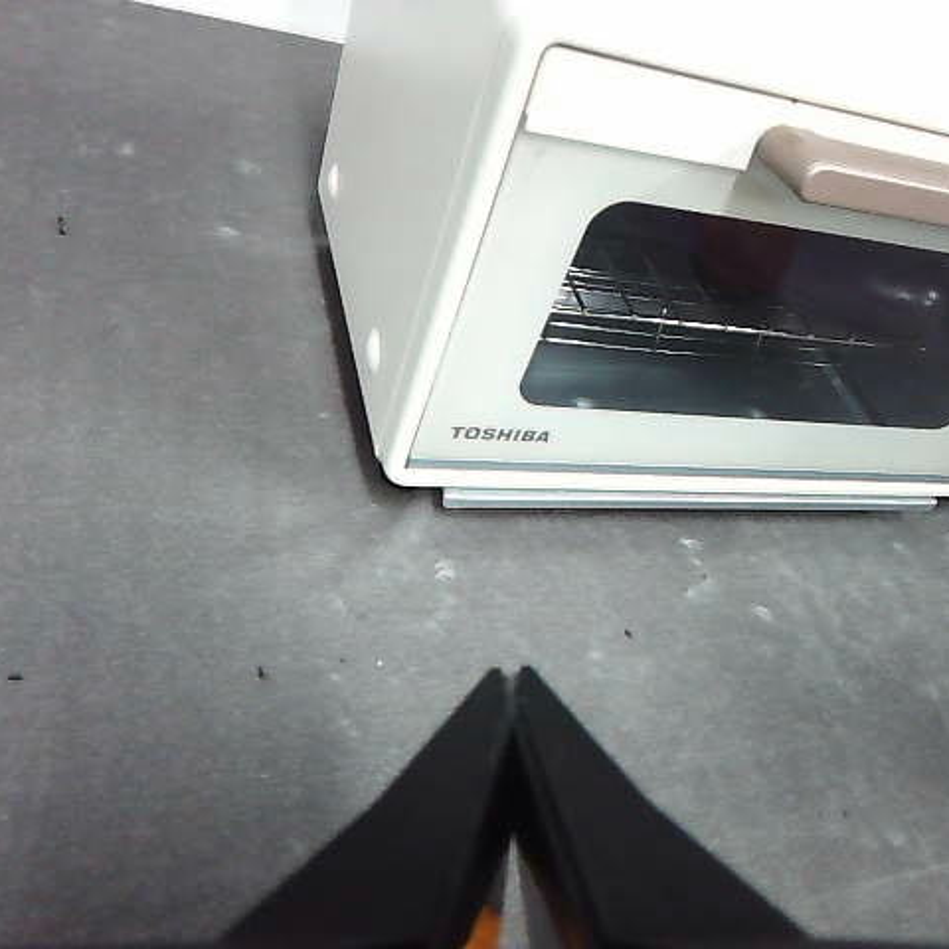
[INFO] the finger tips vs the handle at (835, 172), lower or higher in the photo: lower
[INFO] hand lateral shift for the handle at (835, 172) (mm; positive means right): +90
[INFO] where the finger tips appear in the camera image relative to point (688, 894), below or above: above
